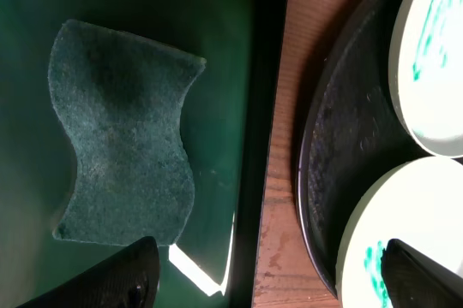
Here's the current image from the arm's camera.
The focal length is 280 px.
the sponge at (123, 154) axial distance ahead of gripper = 2.4 inches
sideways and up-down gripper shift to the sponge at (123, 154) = left: 3.1 inches, then up: 0.3 inches
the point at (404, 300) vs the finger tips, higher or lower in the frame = lower
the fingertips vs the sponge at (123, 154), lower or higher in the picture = lower
